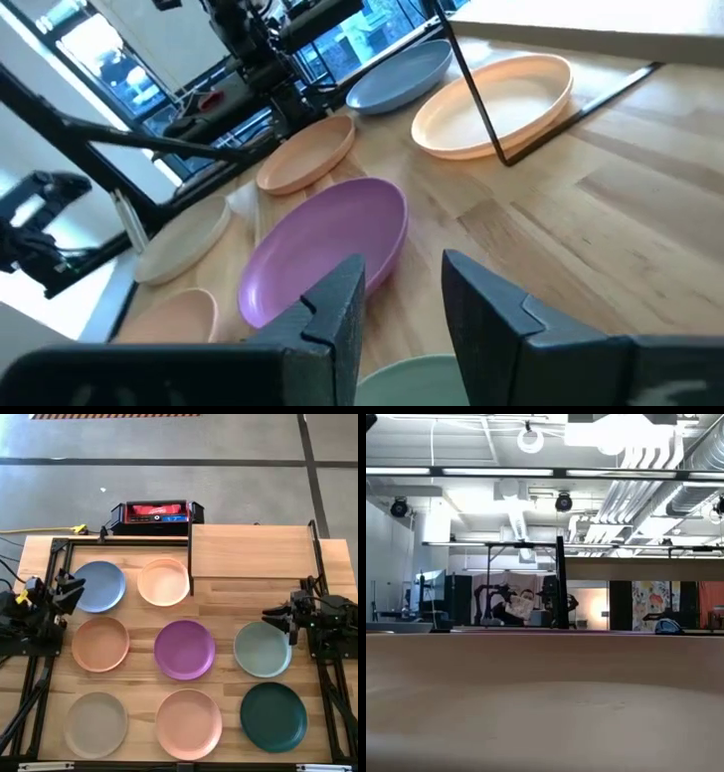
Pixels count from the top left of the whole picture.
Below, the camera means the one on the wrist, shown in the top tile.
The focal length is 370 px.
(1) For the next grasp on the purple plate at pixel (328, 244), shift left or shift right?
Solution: Left
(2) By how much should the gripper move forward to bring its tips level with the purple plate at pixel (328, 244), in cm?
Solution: 26.5 cm
